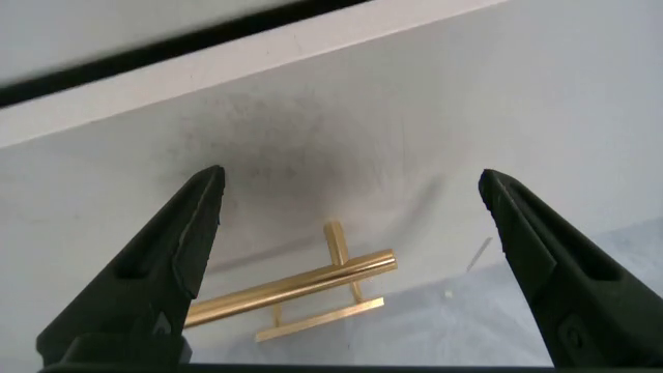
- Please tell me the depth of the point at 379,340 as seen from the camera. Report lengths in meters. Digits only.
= 0.554
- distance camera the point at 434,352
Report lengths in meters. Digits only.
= 0.534
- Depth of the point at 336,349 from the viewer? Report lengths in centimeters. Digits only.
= 55.9
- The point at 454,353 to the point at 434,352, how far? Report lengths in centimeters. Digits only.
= 3.0
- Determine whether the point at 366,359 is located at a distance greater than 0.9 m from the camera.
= no
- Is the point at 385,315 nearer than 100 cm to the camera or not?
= yes
